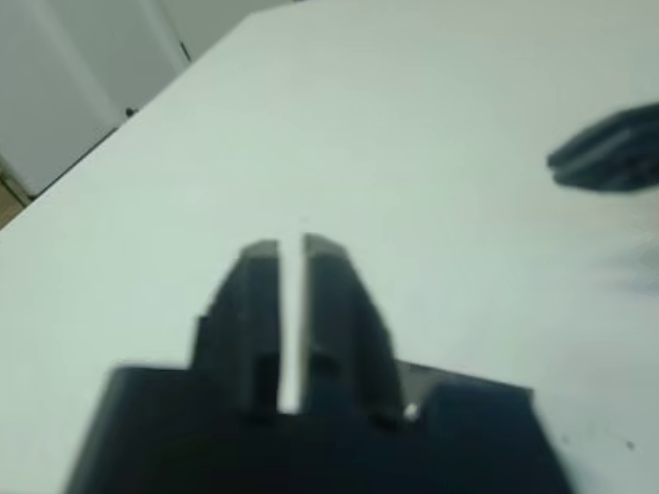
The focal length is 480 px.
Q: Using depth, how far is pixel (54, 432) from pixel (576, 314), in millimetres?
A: 290 mm
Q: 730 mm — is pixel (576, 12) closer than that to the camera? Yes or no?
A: Yes
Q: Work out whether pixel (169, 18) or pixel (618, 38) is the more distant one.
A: Pixel (169, 18)
